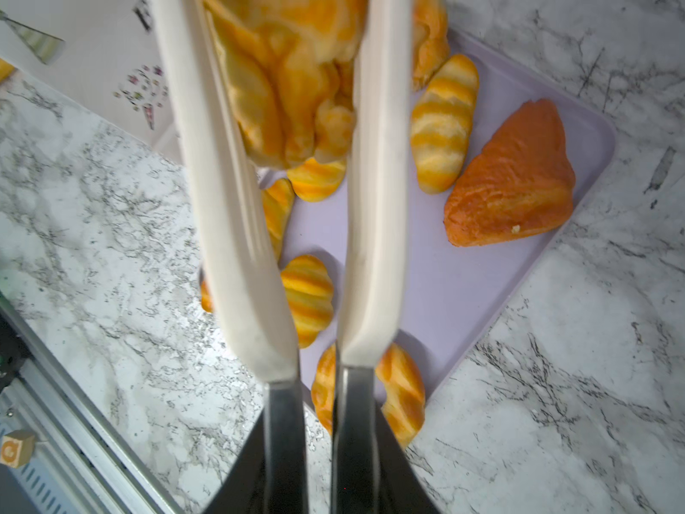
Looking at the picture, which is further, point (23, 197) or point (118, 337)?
point (23, 197)

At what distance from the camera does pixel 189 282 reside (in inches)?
13.09

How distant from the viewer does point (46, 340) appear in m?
0.353

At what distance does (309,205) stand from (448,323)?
0.183m

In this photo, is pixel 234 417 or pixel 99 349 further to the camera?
pixel 99 349

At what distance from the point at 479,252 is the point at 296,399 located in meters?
0.271

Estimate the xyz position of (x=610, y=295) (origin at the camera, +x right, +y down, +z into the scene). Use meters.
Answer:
(0.243, 0.032, 0.280)

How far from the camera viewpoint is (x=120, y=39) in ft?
0.546

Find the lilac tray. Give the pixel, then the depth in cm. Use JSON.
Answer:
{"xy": [459, 275], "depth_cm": 29.3}

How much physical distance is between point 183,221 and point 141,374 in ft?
0.583

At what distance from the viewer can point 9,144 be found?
1.256 ft

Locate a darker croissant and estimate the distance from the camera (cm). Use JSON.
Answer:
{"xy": [512, 178], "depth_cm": 25.2}

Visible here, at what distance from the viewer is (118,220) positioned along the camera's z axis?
0.351m

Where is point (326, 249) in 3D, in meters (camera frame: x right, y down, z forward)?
(-0.019, -0.008, 0.312)

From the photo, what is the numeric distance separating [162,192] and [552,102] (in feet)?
1.407

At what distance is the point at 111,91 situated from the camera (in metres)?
0.182

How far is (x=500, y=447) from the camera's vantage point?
283mm

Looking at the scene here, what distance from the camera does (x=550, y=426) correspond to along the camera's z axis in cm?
27.9
